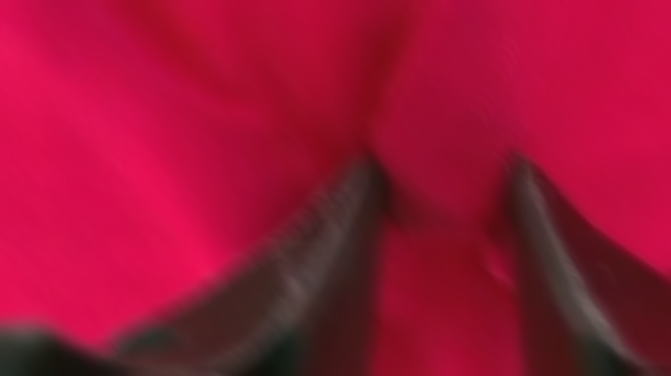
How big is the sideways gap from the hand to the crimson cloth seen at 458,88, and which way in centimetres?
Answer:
0.3 cm right
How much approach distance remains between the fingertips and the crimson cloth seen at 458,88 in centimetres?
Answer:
1.3 cm
